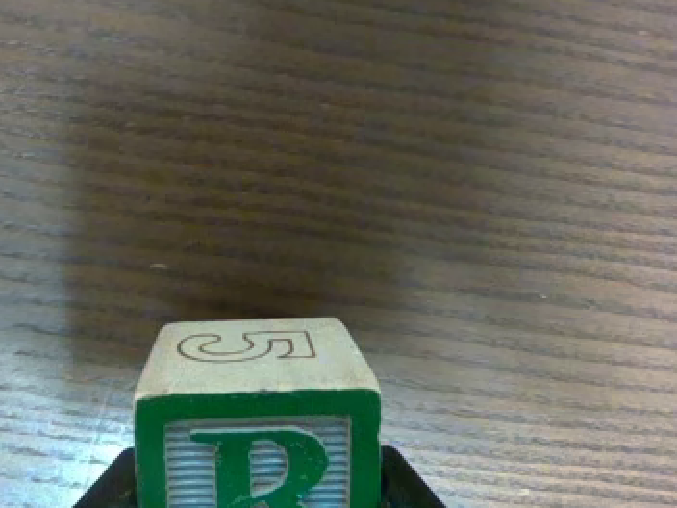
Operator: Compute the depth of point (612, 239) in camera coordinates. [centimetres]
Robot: About 13 centimeters.
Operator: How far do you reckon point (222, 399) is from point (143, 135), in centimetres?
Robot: About 5 centimeters.
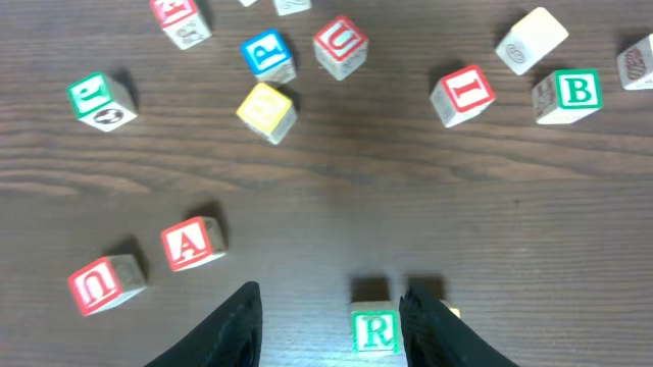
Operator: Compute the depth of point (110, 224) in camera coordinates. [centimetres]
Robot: About 26 centimeters.
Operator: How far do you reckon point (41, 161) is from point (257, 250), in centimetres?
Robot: About 20 centimeters.
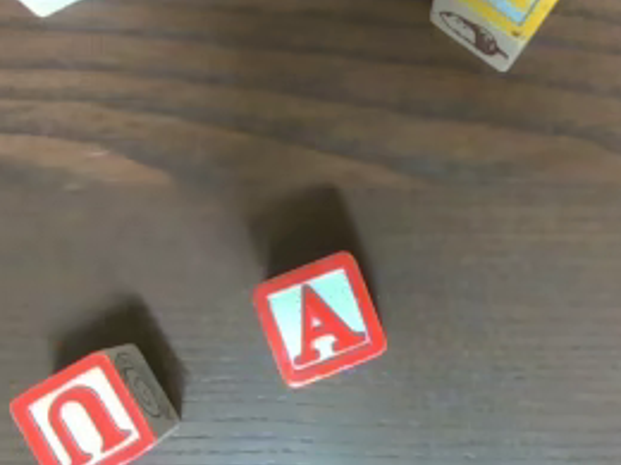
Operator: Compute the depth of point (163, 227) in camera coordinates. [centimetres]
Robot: About 25 centimeters.
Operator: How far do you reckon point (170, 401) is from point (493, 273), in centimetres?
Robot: About 11 centimeters.
